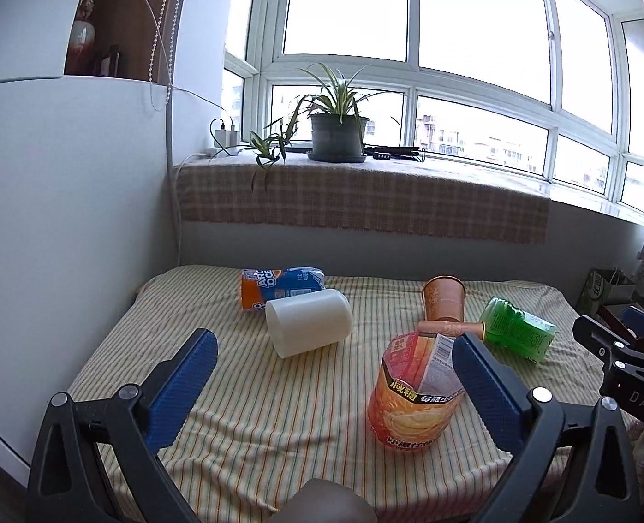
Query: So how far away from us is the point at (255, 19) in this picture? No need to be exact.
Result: From the viewpoint of this photo, the point at (255, 19) is 91 cm away.
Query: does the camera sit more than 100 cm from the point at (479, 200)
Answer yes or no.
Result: no
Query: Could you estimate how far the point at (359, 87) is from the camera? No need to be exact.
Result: The range from the camera to the point at (359, 87) is 112 cm.
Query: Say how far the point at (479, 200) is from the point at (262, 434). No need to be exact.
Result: The point at (479, 200) and the point at (262, 434) are 60 cm apart.
